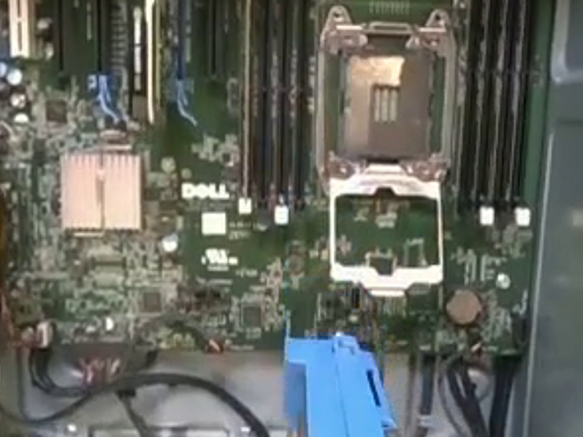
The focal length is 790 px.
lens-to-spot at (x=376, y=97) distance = 45.0 cm.
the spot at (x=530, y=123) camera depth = 45.8 cm.
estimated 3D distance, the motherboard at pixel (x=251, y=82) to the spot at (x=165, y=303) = 13.6 cm.
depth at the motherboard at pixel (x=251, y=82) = 44.6 cm.
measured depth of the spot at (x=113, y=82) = 44.4 cm.
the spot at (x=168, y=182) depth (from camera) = 45.1 cm.
